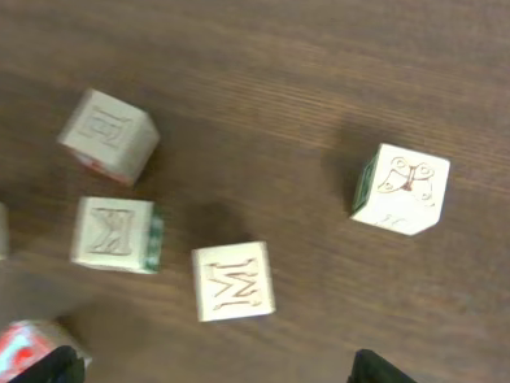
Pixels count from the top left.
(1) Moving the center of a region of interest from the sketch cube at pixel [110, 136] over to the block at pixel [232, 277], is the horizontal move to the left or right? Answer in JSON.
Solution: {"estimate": "right"}
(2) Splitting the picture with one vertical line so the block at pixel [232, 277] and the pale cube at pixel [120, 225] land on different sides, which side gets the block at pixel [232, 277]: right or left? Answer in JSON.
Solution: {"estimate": "right"}
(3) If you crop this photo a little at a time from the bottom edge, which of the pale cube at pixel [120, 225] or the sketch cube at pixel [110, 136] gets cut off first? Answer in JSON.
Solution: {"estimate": "the pale cube"}
